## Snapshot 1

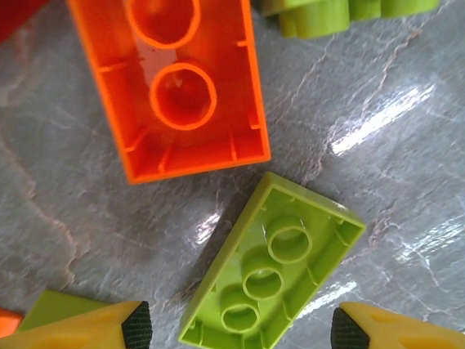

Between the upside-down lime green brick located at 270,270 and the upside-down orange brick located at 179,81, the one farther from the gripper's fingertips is the upside-down orange brick.
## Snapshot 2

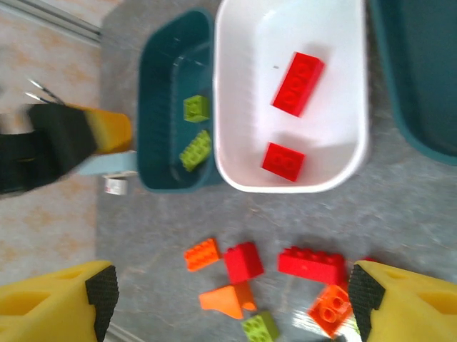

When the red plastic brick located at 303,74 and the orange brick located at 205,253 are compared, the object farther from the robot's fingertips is the orange brick.
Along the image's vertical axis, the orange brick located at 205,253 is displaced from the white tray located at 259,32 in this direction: down.
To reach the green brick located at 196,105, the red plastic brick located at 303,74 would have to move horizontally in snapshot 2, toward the left.
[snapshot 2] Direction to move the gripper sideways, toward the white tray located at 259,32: right.
